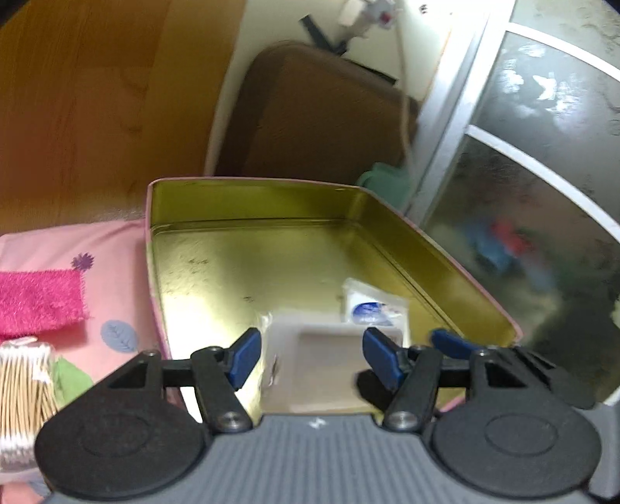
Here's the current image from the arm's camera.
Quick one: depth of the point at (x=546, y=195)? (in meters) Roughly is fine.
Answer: 0.38
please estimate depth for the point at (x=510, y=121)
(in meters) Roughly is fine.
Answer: 0.40
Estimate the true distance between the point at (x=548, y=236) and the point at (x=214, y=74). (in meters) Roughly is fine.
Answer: 0.57
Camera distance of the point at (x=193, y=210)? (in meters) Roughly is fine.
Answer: 0.29
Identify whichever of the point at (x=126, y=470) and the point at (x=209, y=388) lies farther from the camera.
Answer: point at (x=209, y=388)
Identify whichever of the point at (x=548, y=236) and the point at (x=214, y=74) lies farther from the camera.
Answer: point at (x=548, y=236)
